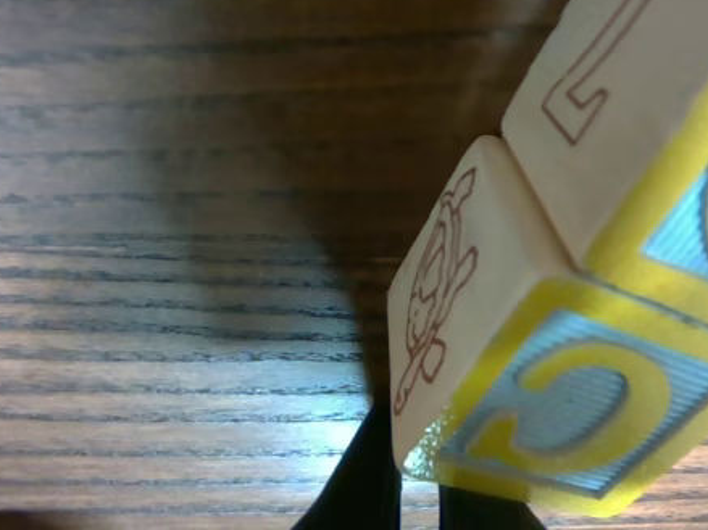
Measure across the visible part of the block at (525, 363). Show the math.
Physical span ≈ 4.1 cm
Endpoints: (402, 266), (662, 471)
Apparent span = √((662 - 402)² + (471 - 266)²) = 331 px
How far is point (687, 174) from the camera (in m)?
0.041
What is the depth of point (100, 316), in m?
0.078
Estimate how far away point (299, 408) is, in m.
0.092
